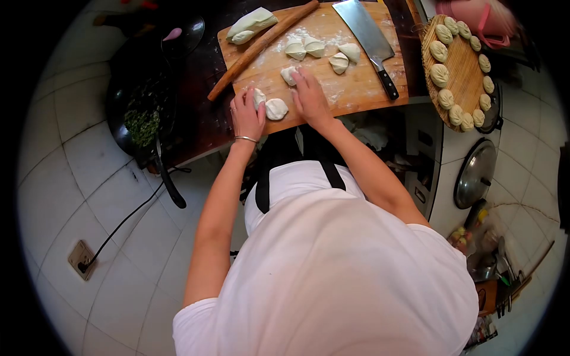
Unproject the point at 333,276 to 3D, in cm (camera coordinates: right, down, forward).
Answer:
(3.8, 8.7, 16.1)

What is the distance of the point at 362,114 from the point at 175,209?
1.283 m

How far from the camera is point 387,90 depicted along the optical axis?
0.406 meters

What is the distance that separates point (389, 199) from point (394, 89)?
0.317 metres

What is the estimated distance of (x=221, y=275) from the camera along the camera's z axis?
0.226 m

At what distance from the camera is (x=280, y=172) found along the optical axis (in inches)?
16.05

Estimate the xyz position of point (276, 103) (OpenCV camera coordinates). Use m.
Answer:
(-0.048, -0.219, 0.438)

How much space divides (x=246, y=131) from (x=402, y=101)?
0.458 meters

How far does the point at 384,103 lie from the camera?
0.442 meters

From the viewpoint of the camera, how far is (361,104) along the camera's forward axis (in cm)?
45.1

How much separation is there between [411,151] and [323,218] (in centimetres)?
95.6

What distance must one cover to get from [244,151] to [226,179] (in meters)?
0.082

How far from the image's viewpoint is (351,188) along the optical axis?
1.198ft

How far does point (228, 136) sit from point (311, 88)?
303 millimetres

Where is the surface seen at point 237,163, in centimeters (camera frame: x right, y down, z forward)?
(-12.7, -5.2, 38.4)

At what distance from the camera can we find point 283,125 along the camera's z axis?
1.574ft

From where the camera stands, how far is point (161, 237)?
26.08 inches

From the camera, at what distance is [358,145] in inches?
14.30
